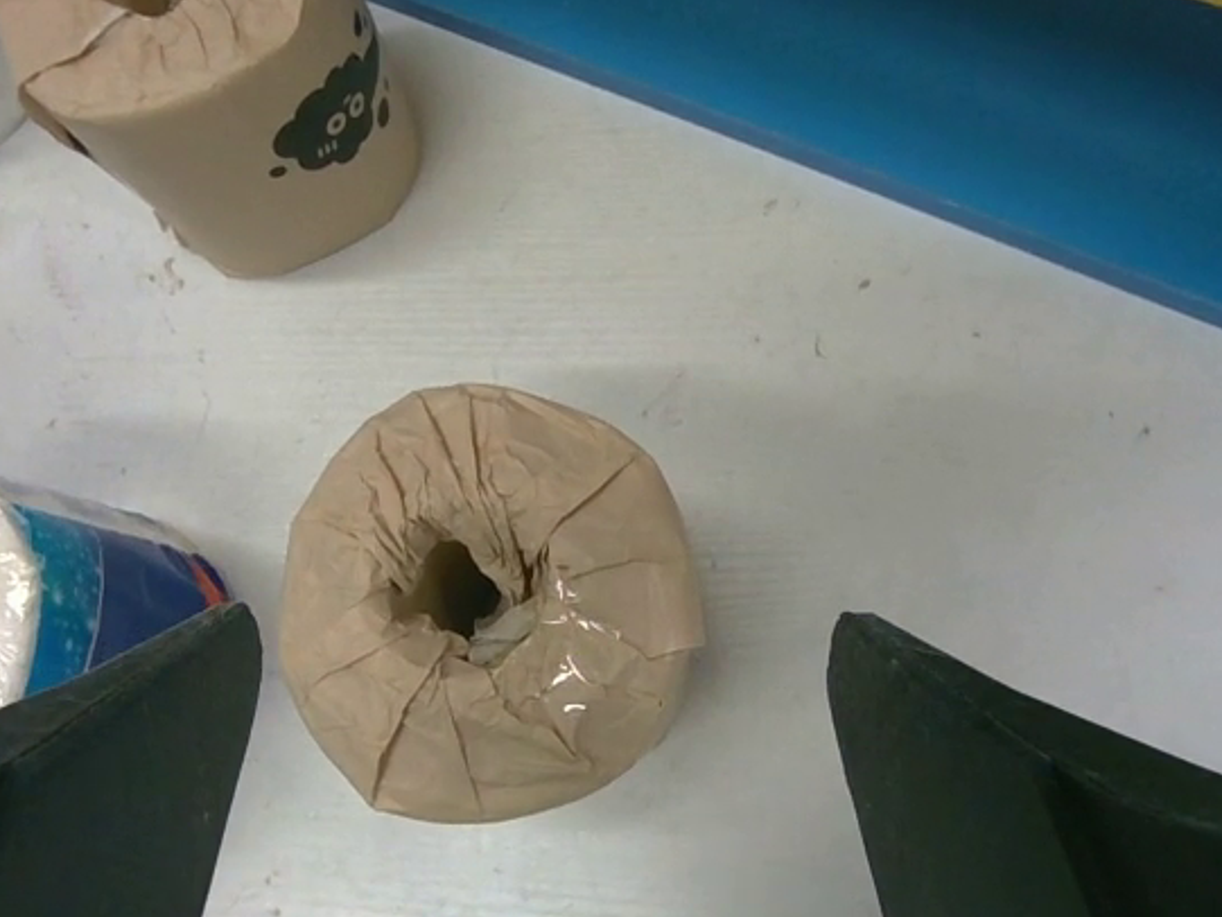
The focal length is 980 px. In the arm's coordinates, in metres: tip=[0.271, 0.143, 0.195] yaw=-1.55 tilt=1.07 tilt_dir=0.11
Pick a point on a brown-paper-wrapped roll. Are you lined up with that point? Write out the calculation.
Brown-paper-wrapped roll: pixel (491, 601)
Going straight down, the gripper lands at: (593, 647)
Offset right in the picture ≈ -0.033 m
Offset up in the picture ≈ 0.015 m
Picture right, in the arm's axes = (cos(yaw), sin(yaw)) = (cos(-1.55), sin(-1.55)) = (0.021, -1.000)
Picture up, in the arm's axes = (-sin(yaw), cos(yaw)) = (1.000, 0.021)
Move = offset right × picture right + offset up × picture up = -0.033 × (0.021, -1.000) + 0.015 × (1.000, 0.021) = (0.014, 0.033) m
Target = tip + move = (0.271, 0.143) + (0.014, 0.033) = (0.285, 0.176) m
Distance to move = √(0.014² + 0.033²) = 0.036 m
Lined up (within 0.02 m)? 0.036 ≥ 0.02, so no
